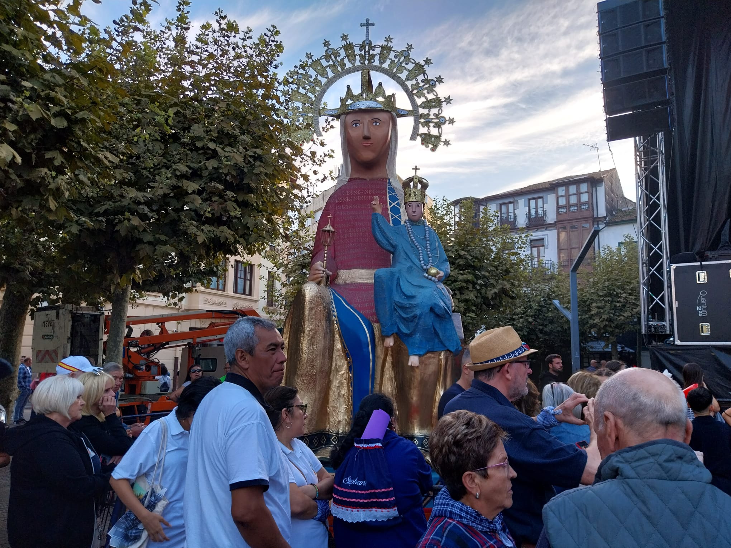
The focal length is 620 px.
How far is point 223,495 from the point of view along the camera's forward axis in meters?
2.36

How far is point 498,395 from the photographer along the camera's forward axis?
3088 millimetres

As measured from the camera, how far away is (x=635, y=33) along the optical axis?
446 inches

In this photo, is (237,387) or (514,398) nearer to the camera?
(237,387)

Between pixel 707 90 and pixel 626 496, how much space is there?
1158 cm

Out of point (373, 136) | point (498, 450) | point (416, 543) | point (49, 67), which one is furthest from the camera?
point (373, 136)

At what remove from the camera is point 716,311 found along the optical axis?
1038 cm

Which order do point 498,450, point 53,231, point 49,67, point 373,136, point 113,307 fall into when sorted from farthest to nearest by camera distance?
point 113,307 → point 53,231 → point 373,136 → point 49,67 → point 498,450

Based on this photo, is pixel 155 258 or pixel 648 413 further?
pixel 155 258

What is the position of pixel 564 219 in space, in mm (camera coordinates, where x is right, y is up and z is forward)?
(11999, 3294, 37625)

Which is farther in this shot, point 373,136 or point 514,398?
point 373,136

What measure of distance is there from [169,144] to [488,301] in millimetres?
9592

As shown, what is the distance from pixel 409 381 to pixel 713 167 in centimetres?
813

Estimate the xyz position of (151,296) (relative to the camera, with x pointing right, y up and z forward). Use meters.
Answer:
(-9.09, -0.95, 26.50)

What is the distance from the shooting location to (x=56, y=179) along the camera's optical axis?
5668 millimetres

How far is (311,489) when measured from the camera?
3184mm

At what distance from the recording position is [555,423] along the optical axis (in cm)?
310

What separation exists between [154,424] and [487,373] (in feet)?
5.75

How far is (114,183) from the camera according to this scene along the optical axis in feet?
29.3

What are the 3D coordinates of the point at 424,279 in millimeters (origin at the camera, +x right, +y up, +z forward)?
(606, -60, 6379)

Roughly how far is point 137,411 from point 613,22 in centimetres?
1172

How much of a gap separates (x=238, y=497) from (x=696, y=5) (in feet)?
41.2

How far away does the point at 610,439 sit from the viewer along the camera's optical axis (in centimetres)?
189
